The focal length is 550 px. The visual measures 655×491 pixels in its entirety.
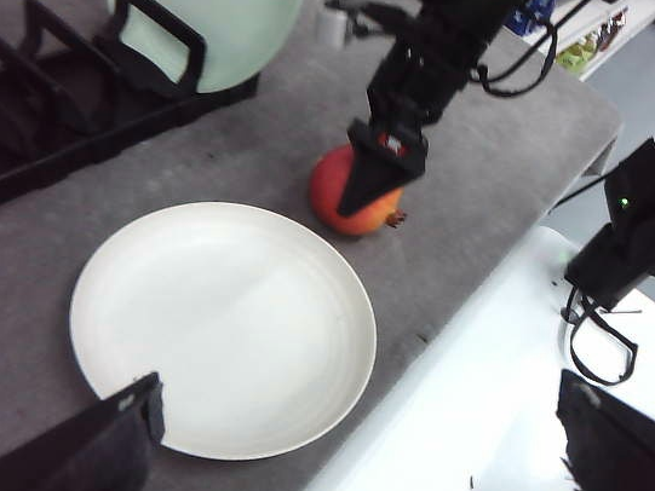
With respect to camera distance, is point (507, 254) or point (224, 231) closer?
point (224, 231)

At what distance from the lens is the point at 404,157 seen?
1.301 ft

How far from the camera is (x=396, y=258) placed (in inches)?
19.66

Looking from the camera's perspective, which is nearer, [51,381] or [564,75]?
[51,381]

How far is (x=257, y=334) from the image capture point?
40.3 cm

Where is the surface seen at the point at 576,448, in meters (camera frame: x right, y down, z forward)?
(0.050, 0.041, 0.108)

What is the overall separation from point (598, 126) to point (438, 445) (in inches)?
23.71

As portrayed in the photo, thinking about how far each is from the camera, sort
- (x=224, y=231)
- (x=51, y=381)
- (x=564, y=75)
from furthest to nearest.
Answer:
1. (x=564, y=75)
2. (x=224, y=231)
3. (x=51, y=381)

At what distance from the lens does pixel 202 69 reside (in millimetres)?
507

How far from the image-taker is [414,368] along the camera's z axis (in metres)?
0.43

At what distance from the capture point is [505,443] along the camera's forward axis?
40.7 cm

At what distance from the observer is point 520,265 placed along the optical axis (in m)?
0.54

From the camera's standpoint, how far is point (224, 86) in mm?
516

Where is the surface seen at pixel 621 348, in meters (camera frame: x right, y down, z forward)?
(0.276, 0.097, 0.501)

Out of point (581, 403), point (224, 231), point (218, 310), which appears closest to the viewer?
point (581, 403)

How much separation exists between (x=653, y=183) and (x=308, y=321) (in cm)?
29.9

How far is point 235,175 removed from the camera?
50.7 cm

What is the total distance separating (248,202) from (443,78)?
0.20 metres

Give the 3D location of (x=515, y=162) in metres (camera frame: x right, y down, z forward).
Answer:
(0.229, -0.101, 0.661)

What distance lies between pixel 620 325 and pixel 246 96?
43.9 centimetres

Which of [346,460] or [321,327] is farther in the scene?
[321,327]

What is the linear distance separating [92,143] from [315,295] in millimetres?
214

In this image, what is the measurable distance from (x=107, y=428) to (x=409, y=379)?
1.135 ft
